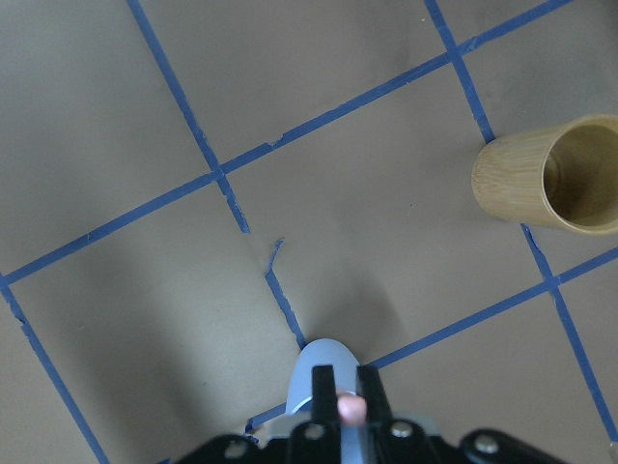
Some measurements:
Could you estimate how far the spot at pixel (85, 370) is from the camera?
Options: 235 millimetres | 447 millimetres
447 millimetres
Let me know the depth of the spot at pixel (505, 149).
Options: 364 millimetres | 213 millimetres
364 millimetres
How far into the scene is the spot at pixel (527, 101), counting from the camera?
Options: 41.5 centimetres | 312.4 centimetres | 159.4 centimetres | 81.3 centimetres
41.5 centimetres
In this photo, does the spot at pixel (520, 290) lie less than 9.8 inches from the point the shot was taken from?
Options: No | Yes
No
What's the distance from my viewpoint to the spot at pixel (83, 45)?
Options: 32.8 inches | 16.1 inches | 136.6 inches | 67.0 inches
16.1 inches
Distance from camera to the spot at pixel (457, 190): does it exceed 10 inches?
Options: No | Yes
Yes
